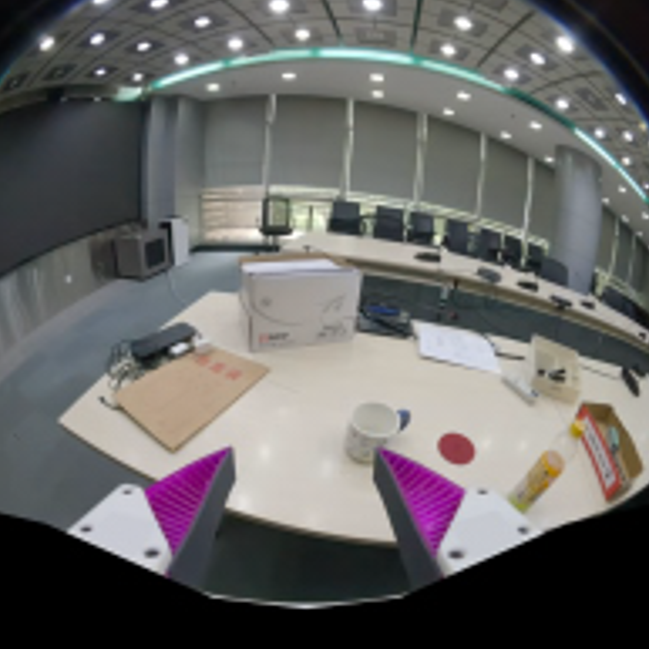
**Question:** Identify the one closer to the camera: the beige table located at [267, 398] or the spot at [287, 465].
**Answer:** spot at [287, 465]

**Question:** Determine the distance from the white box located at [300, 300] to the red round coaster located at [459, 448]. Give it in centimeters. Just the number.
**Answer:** 53

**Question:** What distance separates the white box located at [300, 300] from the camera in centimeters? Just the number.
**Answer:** 78

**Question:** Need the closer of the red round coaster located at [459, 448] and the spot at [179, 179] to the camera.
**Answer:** red round coaster located at [459, 448]

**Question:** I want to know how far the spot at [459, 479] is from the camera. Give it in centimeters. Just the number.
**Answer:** 46

